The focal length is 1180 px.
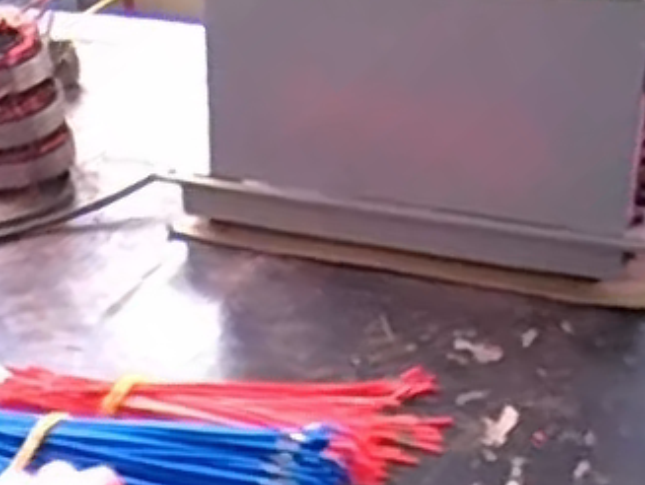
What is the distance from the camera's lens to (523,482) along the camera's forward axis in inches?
23.94

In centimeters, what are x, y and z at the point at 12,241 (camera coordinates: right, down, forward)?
(-21.9, -0.1, 83.9)

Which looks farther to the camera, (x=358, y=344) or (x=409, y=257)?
(x=409, y=257)

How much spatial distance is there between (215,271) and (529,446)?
0.273 metres

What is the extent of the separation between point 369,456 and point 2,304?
286 mm

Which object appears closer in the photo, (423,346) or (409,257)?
(423,346)

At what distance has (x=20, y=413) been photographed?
61.7cm

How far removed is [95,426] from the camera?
593 mm

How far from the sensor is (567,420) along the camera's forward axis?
65.4 centimetres

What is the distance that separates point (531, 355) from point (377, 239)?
16.5 centimetres

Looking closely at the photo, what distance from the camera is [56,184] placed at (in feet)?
3.024

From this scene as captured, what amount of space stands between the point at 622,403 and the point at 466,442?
0.311 feet

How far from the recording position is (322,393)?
25.93 inches

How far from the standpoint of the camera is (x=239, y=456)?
1.877ft

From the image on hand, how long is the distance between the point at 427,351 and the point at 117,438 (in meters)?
0.215

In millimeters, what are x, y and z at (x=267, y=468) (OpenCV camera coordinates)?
(-26, 108, 567)

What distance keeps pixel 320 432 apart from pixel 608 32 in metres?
0.303

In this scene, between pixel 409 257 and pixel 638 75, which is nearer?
pixel 638 75

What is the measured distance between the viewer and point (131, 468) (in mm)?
568

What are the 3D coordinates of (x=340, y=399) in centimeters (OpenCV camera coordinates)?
(1.0, 8.6, 65.2)

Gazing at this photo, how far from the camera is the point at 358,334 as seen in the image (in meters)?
0.741
